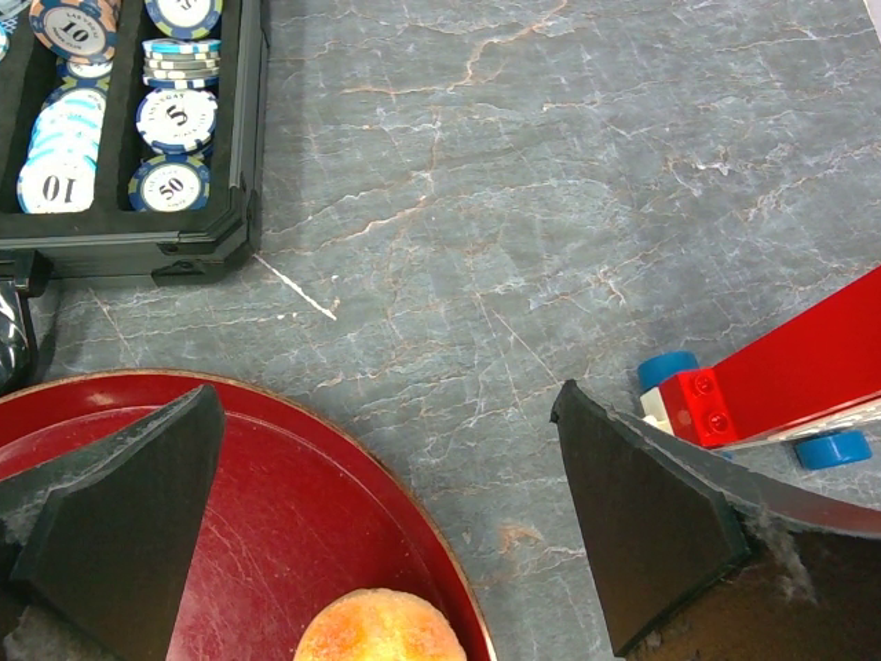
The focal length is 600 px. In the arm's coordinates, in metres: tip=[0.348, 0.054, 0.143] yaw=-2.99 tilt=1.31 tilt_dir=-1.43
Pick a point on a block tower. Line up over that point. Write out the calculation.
Block tower: at (839, 364)
Where the gripper would land: (384, 477)
Gap right in the image ≈ 0.142 m
Gap up in the image ≈ 0.021 m
Image right, in the arm's axes = (cos(yaw), sin(yaw)) = (cos(-2.99), sin(-2.99)) = (-0.989, -0.151)
Image up, in the arm's axes = (-sin(yaw), cos(yaw)) = (0.151, -0.989)
Move = gap right × image right + gap up × image up = 0.142 × (-0.989, -0.151) + 0.021 × (0.151, -0.989) = (-0.137, -0.042) m
Goal = tip + move = (0.348, 0.054) + (-0.137, -0.042) = (0.211, 0.012) m
Length of the move = √((-0.137)² + (-0.042)²) = 0.143 m
Already lined up (within 0.02 m)? 0.143 ≥ 0.02, so no
